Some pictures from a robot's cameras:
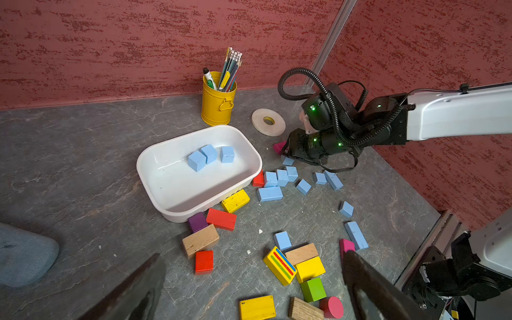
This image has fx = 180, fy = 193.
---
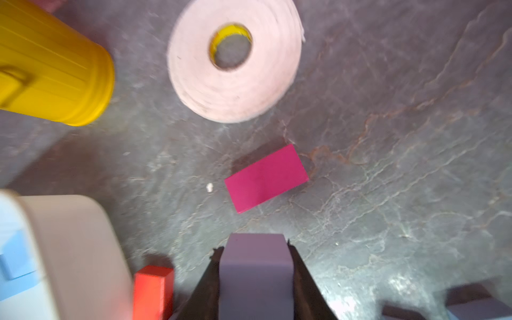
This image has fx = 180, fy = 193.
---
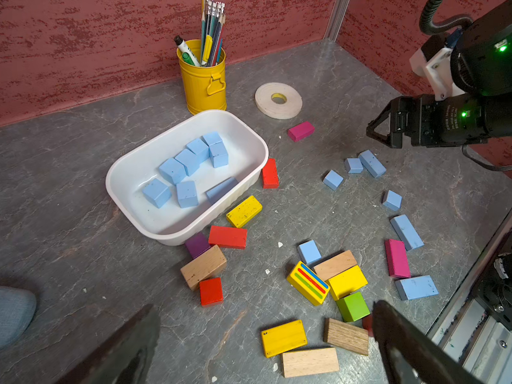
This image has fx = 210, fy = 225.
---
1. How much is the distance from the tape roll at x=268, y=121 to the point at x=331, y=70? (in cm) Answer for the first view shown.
45.1cm.
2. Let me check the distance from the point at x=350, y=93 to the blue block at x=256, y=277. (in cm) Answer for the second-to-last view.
13.9cm.
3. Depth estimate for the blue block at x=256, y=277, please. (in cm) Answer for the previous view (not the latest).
7.2cm.
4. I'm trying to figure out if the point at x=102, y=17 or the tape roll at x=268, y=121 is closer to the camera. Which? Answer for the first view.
The point at x=102, y=17.
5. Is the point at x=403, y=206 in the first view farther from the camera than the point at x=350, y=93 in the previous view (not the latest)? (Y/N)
Y.
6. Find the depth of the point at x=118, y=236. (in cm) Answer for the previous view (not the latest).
17.8cm.
